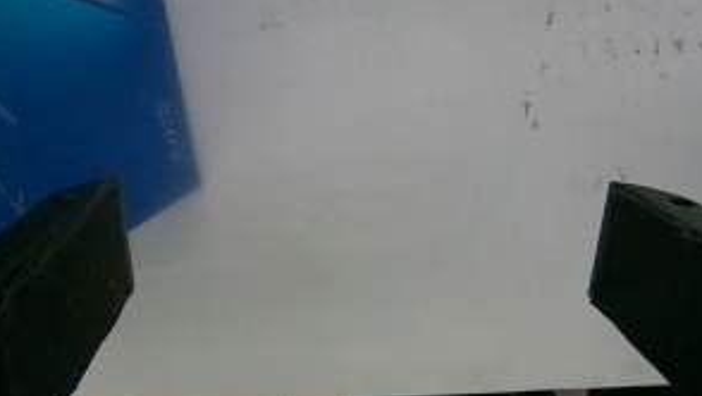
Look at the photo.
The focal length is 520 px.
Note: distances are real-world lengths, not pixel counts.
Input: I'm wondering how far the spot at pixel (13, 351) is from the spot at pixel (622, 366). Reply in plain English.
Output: From the spot at pixel (622, 366) to the spot at pixel (13, 351) it is 32.2 centimetres.
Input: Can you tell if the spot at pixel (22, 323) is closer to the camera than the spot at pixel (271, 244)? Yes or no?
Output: yes
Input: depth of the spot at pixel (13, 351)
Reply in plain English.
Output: The camera sees the spot at pixel (13, 351) at a depth of 6.1 centimetres.
